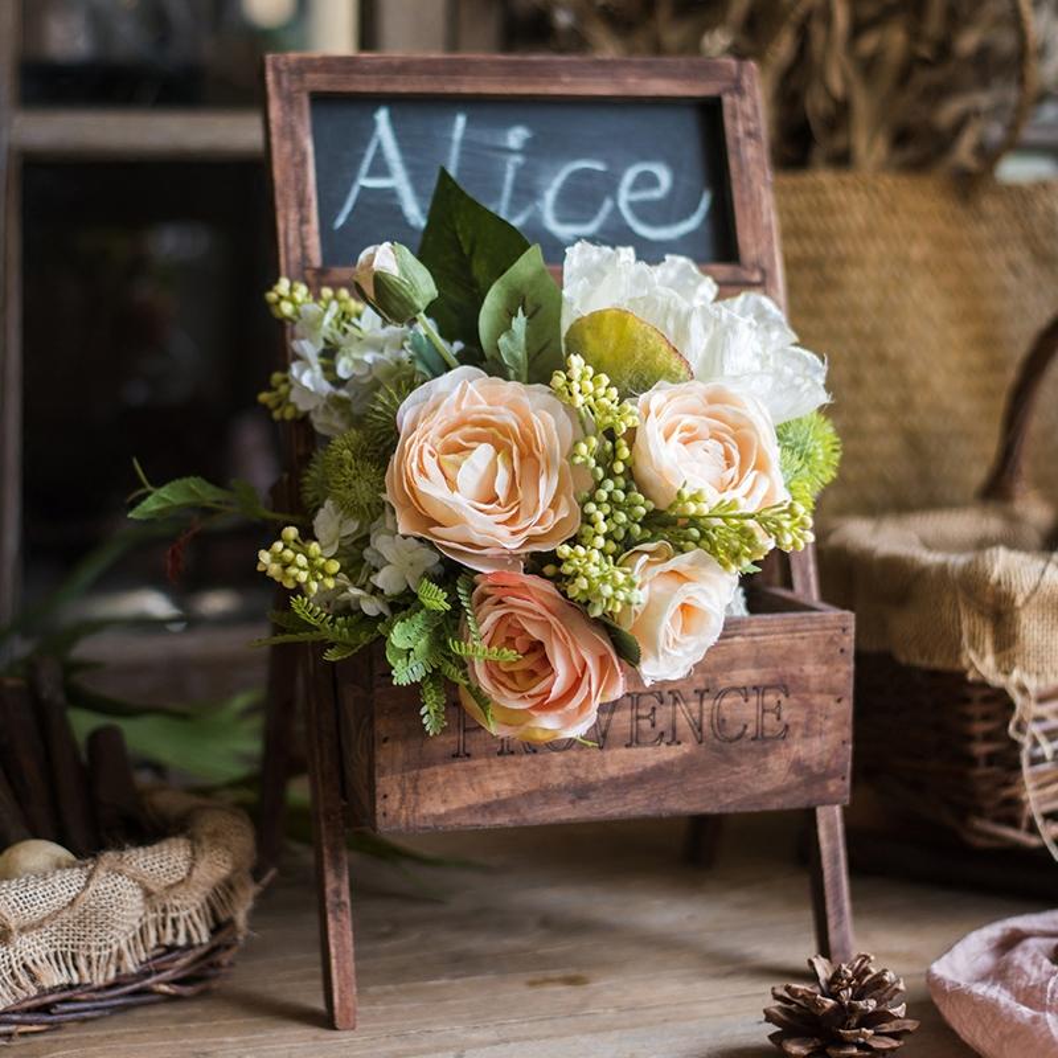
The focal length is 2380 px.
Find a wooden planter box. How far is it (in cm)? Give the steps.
Position in the image: (635, 735)
Endpoints: (345, 779), (849, 704)
Size in pixels = √((849 - 345)² + (779 - 704)²) = 510 px
Physical size ≈ 20.1 cm
Depth = focal length · physical size / size in pixels = 2380 · 20.1 / 510 = 93.8 cm
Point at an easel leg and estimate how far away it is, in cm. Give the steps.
Position in the image: (331, 841)
Endpoints: (318, 651), (341, 1026)
Size in pixels = √((341 - 318)² + (1026 - 651)²) = 376 px
Physical size ≈ 15.2 cm
Depth = focal length · physical size / size in pixels = 2380 · 15.2 / 376 = 96.2 cm
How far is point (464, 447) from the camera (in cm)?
87.0
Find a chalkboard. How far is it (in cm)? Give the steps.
Position in the image: (523, 158)
Endpoints: (269, 142), (769, 169)
Size in pixels = √((769 - 269)² + (169 - 142)²) = 501 px
Physical size ≈ 22.5 cm
Depth = focal length · physical size / size in pixels = 2380 · 22.5 / 501 = 106.9 cm
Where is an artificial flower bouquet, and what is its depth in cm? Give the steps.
Position in the image: (528, 467)
Endpoints: (136, 509), (835, 435)
Size in pixels = √((835 - 136)² + (509 - 435)²) = 703 px
Physical size ≈ 26.1 cm
Depth = focal length · physical size / size in pixels = 2380 · 26.1 / 703 = 88.4 cm
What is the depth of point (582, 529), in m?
0.88
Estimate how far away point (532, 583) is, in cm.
87.3
